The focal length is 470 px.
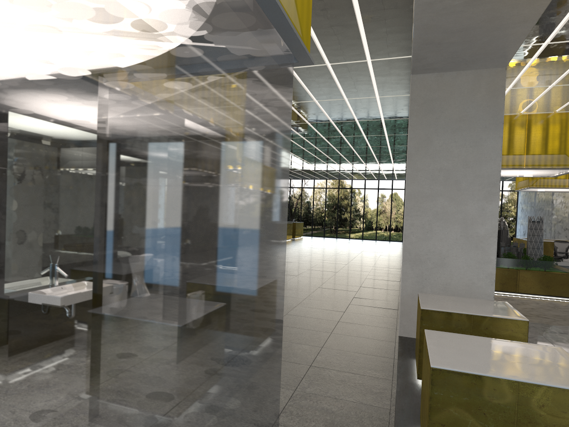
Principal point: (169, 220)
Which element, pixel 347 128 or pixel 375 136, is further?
pixel 375 136

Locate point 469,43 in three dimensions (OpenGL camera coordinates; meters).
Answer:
(4.97, 2.92, -7.82)

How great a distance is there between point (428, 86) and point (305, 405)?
7.05 metres

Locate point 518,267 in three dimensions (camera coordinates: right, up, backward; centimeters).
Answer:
(1171, -158, -1592)

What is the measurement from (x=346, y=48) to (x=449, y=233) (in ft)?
14.0

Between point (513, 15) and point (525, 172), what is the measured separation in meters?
12.4

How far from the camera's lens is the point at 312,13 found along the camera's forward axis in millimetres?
8153

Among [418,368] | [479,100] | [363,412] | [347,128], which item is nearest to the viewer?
[363,412]

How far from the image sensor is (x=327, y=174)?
41.7 m

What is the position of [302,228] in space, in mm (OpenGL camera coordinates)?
(12984, -734, -46400)

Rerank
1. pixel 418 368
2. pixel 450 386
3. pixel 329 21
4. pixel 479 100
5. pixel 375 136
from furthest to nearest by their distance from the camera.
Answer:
pixel 375 136 → pixel 479 100 → pixel 329 21 → pixel 418 368 → pixel 450 386

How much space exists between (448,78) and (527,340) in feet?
17.7

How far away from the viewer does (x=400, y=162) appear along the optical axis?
30.4 meters

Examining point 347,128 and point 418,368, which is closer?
point 418,368

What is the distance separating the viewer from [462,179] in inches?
366

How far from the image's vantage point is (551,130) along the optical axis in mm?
14941

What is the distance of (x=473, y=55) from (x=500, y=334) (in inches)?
195

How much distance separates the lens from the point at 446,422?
4.19 m

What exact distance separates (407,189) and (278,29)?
7.39 metres

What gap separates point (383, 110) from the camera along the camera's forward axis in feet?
51.0

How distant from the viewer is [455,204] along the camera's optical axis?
30.7 feet

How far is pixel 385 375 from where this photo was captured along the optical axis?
7350mm

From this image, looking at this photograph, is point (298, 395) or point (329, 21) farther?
point (329, 21)
